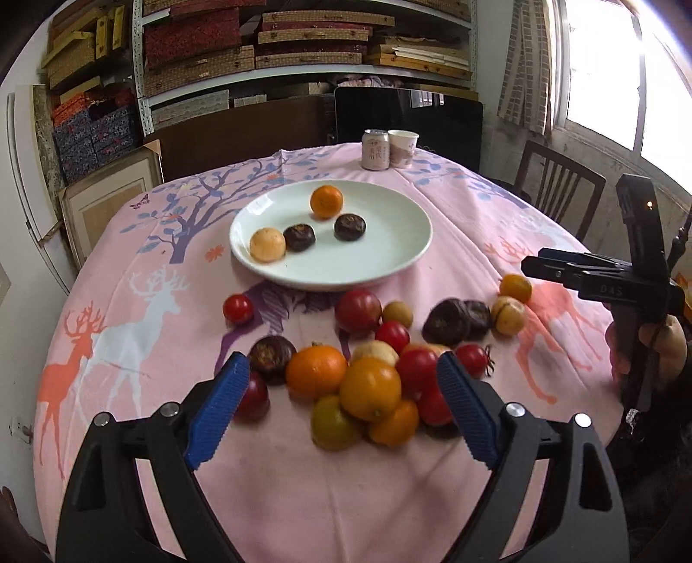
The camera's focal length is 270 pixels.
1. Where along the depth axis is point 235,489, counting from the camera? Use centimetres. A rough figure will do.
Point 235,489 sits about 13 centimetres away.
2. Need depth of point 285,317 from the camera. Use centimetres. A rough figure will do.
It's roughly 26 centimetres from the lens.
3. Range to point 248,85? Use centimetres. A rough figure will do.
Roughly 100 centimetres.
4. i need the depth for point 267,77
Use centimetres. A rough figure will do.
Point 267,77 sits about 93 centimetres away.
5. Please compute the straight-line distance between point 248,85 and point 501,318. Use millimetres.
approx 1444 millimetres
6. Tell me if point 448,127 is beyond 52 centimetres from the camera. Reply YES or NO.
YES
